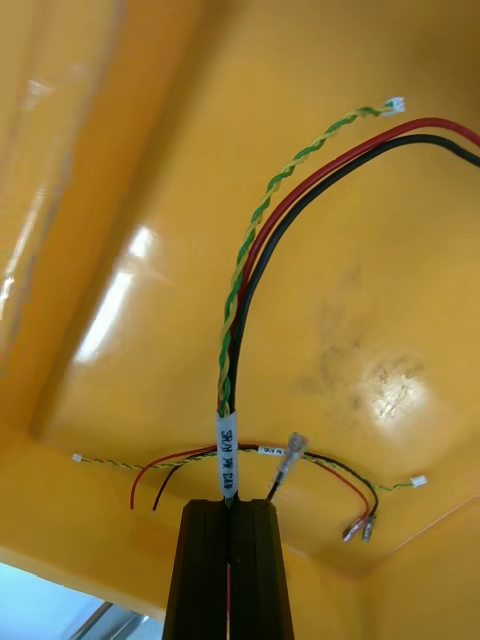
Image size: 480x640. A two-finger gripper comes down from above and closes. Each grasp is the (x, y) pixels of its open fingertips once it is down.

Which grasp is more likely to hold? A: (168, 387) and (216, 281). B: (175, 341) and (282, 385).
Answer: B

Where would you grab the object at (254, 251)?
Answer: [[219, 326], [268, 356]]

